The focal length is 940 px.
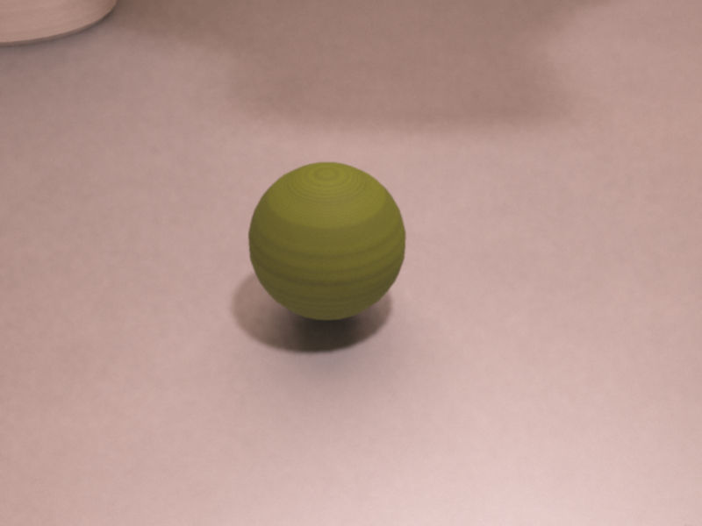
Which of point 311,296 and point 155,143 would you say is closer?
point 311,296

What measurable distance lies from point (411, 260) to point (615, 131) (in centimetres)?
15.7

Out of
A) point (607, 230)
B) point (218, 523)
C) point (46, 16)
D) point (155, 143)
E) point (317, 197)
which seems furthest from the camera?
point (46, 16)

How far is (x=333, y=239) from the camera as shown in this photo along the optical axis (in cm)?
31.2

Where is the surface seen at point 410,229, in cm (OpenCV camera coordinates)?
(2.5, -1.4, 39.9)

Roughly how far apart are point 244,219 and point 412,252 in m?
0.075

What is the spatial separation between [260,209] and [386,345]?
6.6 centimetres

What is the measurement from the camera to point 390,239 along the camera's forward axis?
32.3 centimetres

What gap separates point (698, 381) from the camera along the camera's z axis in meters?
0.323

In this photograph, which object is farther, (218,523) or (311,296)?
(311,296)

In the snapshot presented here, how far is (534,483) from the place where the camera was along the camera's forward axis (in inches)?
11.23

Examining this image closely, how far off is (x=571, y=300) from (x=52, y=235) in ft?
0.699

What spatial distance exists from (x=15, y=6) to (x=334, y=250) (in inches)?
12.90

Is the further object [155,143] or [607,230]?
[155,143]

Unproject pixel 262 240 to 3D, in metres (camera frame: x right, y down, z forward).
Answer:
(-0.030, -0.008, 0.322)

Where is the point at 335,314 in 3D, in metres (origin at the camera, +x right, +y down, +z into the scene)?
(-0.005, 0.018, 0.329)

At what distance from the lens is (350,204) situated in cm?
31.6

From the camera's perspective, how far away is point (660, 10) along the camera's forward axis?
0.610m

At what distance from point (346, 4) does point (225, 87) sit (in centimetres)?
14.2

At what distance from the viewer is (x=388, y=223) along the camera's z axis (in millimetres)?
322

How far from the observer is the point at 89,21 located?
0.573 metres

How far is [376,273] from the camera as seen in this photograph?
32.1 cm

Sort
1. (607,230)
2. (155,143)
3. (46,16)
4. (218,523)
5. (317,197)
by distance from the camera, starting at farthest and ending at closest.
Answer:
(46,16)
(155,143)
(607,230)
(317,197)
(218,523)
